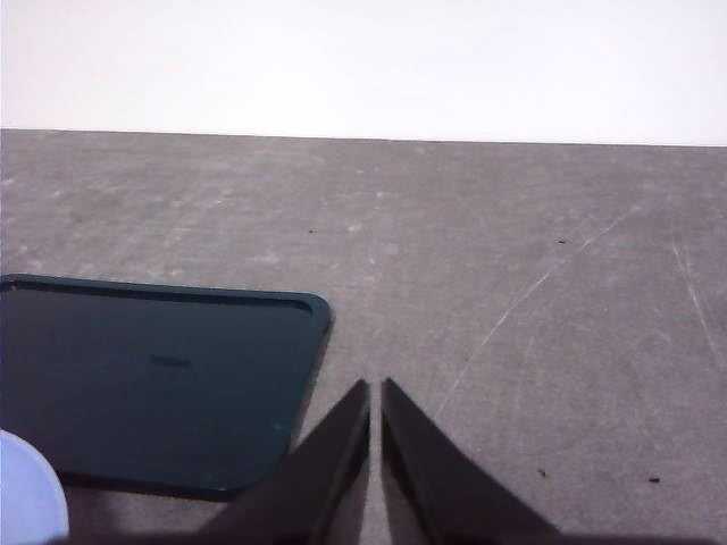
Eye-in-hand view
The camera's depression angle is 32°.
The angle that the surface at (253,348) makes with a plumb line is 89°.
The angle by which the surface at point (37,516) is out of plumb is 46°.
